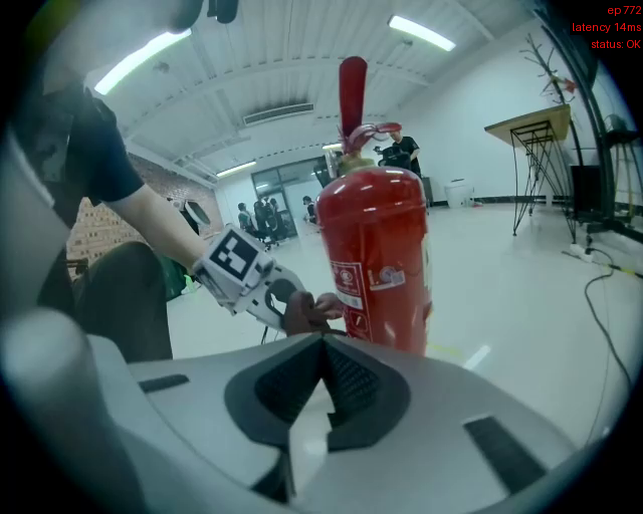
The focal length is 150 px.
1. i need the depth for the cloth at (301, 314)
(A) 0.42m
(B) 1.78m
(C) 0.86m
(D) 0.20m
D
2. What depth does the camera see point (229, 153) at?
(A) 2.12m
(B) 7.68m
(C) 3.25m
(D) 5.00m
C
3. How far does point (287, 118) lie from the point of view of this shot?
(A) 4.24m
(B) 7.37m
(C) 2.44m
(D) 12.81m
C
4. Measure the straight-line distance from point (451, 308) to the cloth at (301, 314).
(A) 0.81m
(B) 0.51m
B
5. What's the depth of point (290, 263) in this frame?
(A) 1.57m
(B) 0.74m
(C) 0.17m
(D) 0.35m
A
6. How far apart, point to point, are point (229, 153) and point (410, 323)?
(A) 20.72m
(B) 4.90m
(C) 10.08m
B
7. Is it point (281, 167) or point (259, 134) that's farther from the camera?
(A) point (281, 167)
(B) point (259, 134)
A
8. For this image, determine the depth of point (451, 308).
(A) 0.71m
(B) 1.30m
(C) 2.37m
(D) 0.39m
D
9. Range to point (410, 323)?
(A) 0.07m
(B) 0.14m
B
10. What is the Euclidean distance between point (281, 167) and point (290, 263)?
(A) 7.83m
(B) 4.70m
B
